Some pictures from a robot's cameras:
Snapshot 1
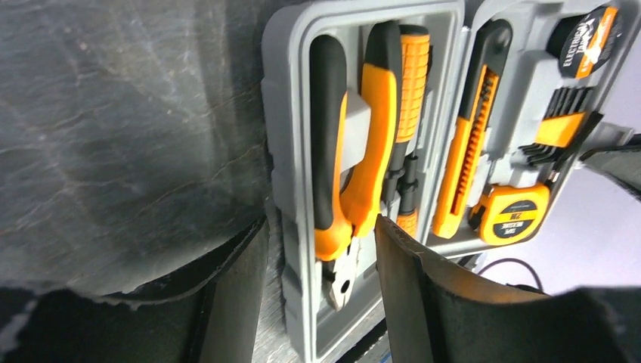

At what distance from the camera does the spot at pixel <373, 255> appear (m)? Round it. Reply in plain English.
Looking through the camera, the spot at pixel <373, 255> is about 0.22 m away.
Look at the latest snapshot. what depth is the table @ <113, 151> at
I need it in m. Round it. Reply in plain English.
The z-distance from the camera to the table @ <113, 151> is 0.09 m.
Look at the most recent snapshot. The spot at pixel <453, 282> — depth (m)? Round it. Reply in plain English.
The spot at pixel <453, 282> lies at roughly 0.08 m from the camera.
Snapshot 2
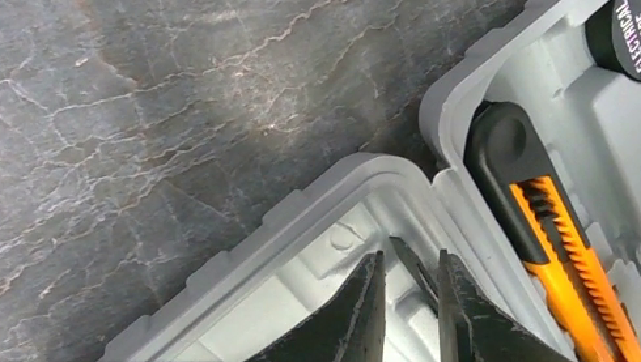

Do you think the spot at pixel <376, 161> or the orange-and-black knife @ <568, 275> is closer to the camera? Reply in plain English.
Between the spot at pixel <376, 161> and the orange-and-black knife @ <568, 275>, the one closer to the camera is the spot at pixel <376, 161>.
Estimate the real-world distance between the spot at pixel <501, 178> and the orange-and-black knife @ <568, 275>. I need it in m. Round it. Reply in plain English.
Measured point to point, the spot at pixel <501, 178> and the orange-and-black knife @ <568, 275> are 0.05 m apart.
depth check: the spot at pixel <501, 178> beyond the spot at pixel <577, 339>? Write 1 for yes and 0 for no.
0
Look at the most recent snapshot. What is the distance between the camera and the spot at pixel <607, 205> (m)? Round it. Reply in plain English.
The z-distance from the camera to the spot at pixel <607, 205> is 0.20 m.
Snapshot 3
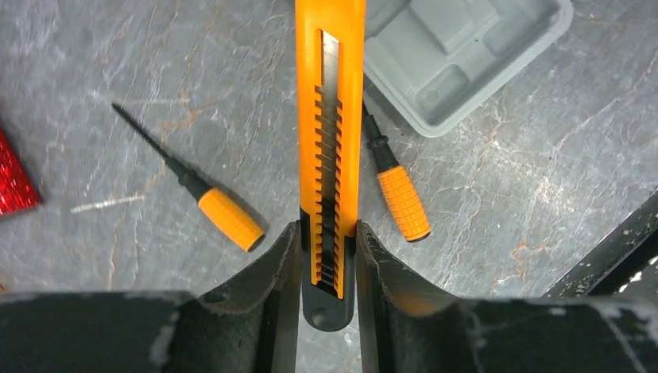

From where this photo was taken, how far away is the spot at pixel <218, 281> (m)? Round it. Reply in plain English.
The spot at pixel <218, 281> sits 0.29 m from the camera.
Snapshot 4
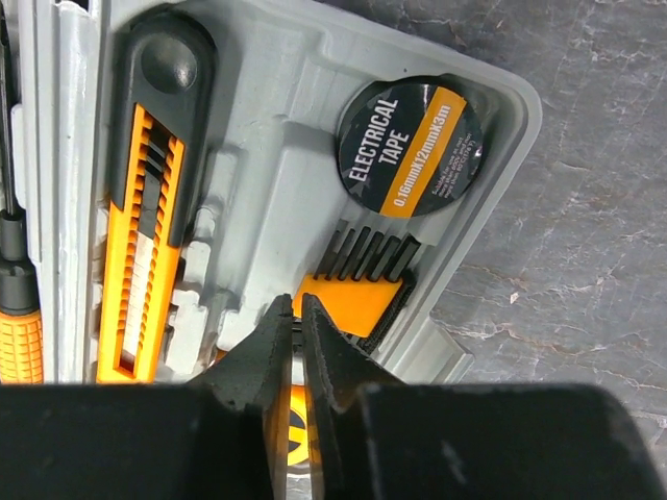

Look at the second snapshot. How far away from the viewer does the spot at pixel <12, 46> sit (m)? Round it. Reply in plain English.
The picture puts the spot at pixel <12, 46> at a depth of 0.14 m.
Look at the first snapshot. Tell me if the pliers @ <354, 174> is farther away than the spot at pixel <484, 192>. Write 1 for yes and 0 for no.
0
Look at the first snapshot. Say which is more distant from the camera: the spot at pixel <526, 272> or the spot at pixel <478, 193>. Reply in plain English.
Of the spot at pixel <526, 272> and the spot at pixel <478, 193>, the one with the larger depth is the spot at pixel <526, 272>.
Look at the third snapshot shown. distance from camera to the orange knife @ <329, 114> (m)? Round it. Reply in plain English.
The orange knife @ <329, 114> sits 0.12 m from the camera.
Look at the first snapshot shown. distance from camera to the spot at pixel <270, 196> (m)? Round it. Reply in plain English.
The distance from the camera to the spot at pixel <270, 196> is 0.15 m.
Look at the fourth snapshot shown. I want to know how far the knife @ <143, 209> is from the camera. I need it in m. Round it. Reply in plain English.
The camera is separated from the knife @ <143, 209> by 0.14 m.
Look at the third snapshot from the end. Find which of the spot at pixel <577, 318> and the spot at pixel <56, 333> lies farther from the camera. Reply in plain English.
Comparing how far the spot at pixel <577, 318> and the spot at pixel <56, 333> are from the camera, the farther is the spot at pixel <577, 318>.
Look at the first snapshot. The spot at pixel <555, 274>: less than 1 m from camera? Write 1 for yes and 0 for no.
1
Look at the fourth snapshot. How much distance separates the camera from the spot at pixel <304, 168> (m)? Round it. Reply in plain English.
The spot at pixel <304, 168> appears at a camera distance of 0.14 m.
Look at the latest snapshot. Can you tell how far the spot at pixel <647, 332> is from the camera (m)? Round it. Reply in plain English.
The camera depth at the spot at pixel <647, 332> is 0.20 m.
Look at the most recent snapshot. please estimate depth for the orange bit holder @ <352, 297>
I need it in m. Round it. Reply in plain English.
The camera depth at the orange bit holder @ <352, 297> is 0.16 m.
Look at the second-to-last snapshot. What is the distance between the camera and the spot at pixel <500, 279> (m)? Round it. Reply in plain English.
The picture puts the spot at pixel <500, 279> at a depth of 0.26 m.
